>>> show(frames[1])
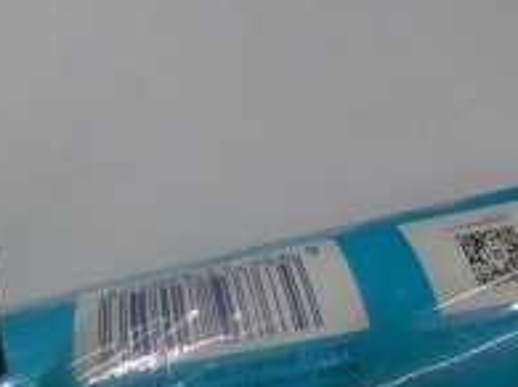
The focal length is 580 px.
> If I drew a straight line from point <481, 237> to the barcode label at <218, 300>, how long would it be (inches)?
Around 2.4 inches.
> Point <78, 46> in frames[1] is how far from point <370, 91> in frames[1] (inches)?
Around 5.1 inches.
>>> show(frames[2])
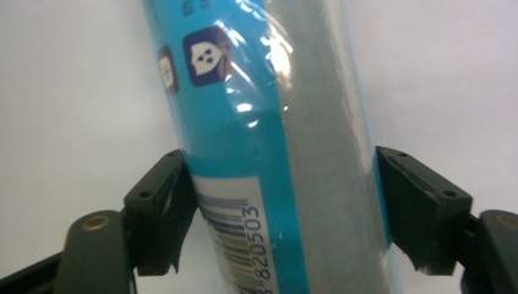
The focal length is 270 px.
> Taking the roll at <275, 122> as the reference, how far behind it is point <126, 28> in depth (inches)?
Around 1.9 inches.
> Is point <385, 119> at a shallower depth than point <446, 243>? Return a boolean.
False
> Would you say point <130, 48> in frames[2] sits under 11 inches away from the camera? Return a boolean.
True
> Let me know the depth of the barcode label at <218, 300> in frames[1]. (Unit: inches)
Around 4.8 inches.
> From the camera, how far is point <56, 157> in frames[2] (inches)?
Around 4.7 inches.
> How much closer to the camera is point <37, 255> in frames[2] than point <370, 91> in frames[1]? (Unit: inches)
4.7 inches.
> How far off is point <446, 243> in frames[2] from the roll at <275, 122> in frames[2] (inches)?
Around 2.1 inches.
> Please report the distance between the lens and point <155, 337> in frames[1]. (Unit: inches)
Around 4.6 inches.
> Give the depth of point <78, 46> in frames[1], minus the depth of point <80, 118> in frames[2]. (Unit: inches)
5.4 inches.
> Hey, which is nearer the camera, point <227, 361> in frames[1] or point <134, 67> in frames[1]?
Point <227, 361> in frames[1].
